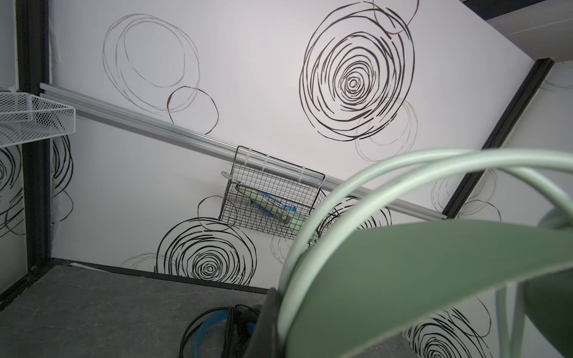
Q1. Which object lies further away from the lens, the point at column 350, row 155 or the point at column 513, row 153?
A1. point at column 350, row 155

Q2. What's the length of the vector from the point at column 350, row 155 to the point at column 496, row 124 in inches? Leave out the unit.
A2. 20.0

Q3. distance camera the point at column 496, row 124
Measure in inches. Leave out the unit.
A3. 26.0

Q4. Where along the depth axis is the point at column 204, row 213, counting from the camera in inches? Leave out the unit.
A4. 24.3

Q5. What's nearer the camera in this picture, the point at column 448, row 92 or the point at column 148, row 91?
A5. point at column 148, row 91

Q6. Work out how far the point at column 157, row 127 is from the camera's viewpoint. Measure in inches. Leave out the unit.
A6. 18.7

